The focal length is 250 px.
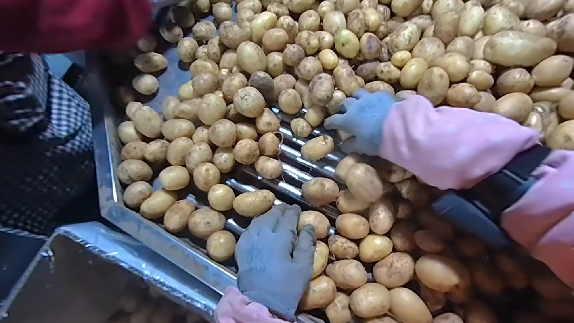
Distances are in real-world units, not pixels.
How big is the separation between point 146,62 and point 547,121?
0.652 meters

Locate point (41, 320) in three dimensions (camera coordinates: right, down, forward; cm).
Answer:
(-37.2, 24.1, 37.4)

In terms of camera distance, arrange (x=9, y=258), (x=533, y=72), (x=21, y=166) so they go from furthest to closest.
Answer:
1. (x=9, y=258)
2. (x=21, y=166)
3. (x=533, y=72)

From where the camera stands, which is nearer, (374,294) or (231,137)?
(374,294)

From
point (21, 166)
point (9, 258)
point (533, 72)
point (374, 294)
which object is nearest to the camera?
point (374, 294)

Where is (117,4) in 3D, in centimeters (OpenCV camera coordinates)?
(-23.9, -22.2, 34.8)

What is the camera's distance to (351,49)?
0.436m

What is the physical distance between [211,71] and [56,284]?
16.31 inches

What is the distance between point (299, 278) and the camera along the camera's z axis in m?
0.288

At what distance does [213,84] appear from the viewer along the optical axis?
0.435m

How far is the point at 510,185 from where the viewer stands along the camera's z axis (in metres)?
0.235

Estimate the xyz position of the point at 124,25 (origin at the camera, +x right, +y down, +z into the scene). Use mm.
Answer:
(-246, -206, 374)

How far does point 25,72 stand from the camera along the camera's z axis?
0.464 metres

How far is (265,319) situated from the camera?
242mm

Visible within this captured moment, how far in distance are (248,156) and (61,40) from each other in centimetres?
28.5

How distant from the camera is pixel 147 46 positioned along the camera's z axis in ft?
1.639

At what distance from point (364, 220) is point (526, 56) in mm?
329

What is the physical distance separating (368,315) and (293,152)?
26.2 cm

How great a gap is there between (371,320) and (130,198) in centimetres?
37.5

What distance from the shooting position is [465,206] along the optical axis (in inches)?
10.31

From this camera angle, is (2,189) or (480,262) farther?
(2,189)

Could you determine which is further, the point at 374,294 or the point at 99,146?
the point at 99,146

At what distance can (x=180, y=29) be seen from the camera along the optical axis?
0.517 meters
